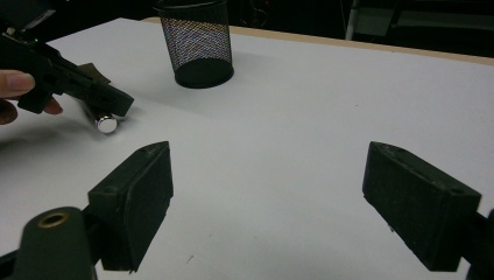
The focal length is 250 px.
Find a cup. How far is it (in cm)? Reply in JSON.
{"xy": [198, 40], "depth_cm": 28.9}
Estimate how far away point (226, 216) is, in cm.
18.4
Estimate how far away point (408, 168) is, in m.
0.073
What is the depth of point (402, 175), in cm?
7.5
